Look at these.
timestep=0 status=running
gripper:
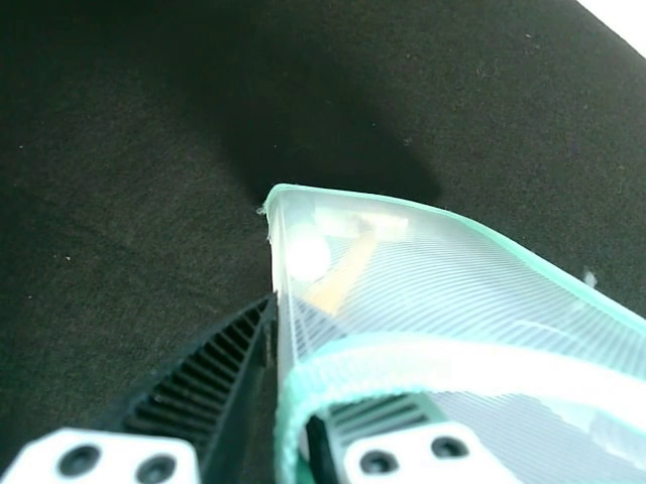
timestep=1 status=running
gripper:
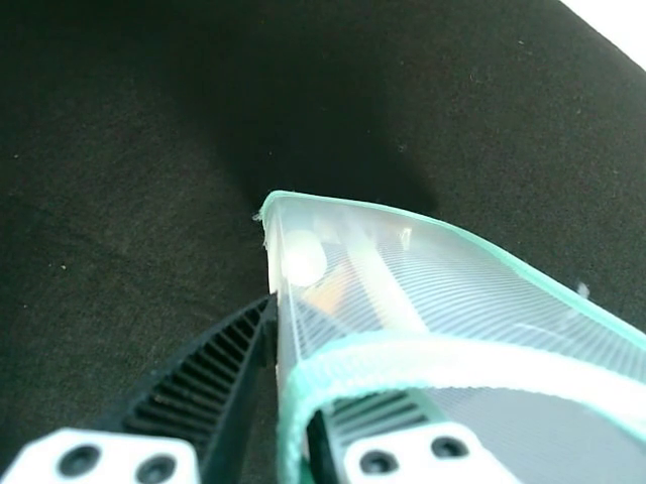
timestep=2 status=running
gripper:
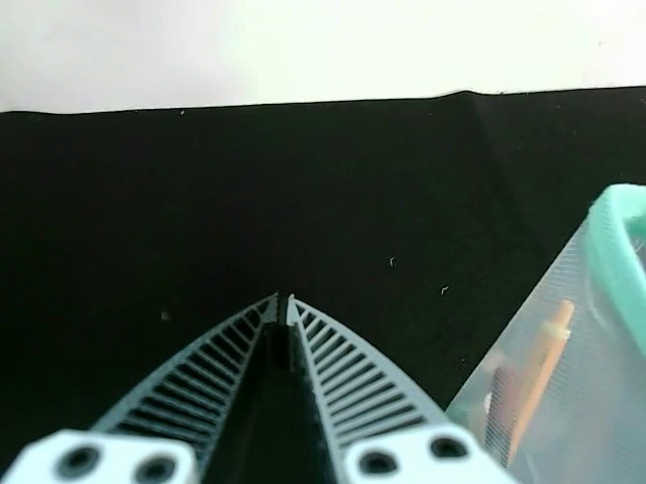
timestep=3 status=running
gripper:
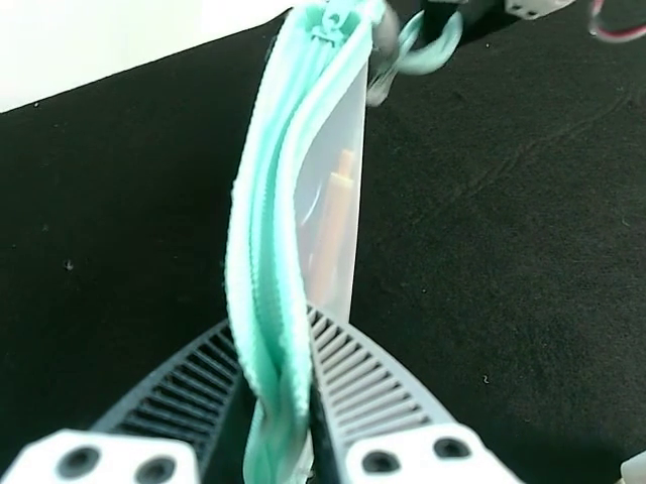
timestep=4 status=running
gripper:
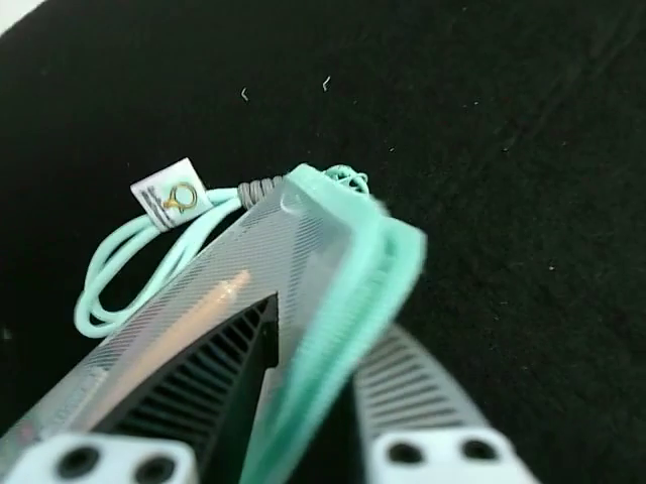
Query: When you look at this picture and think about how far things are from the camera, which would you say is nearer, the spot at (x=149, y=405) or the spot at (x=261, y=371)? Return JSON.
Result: {"value": "spot at (x=149, y=405)"}
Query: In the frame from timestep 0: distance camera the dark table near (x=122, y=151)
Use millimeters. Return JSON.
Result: {"value_mm": 215}
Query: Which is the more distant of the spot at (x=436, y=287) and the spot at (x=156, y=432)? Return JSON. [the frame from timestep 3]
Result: {"value": "spot at (x=436, y=287)"}
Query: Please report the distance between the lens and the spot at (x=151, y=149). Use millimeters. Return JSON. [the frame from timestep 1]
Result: {"value_mm": 217}
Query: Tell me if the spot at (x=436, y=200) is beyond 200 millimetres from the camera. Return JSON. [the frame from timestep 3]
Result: {"value": true}
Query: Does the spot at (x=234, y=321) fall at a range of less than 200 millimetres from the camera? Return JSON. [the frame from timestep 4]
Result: {"value": true}
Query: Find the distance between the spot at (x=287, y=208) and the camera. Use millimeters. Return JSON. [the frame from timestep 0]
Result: {"value_mm": 212}
